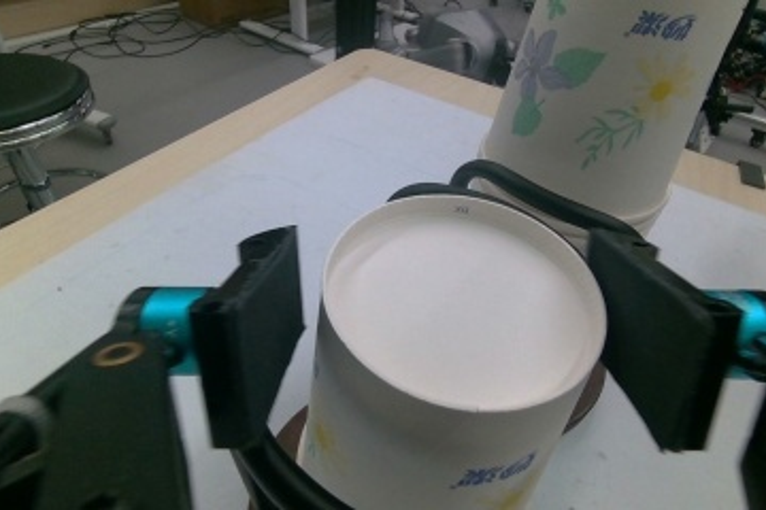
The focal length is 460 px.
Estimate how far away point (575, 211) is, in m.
0.126
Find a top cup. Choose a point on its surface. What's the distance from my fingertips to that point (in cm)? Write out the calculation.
Where the fingertips would meet: at (439, 285), depth ≈ 11.4 cm
Top cup: at (460, 319), depth ≈ 7.7 cm
Forward = object depth − fingertip depth = 7.7 − 11.4 = -3.7 cm
Right of the fingertips ≈ 0.0 cm
Down from the fingertips ≈ 0.3 cm
Straight-line distance = √(forward² + right² + down²) = √((-3.7)² + 0.0² + 0.3²) = 3.7 cm
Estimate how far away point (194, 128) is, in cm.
151.2
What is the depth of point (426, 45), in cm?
190.5
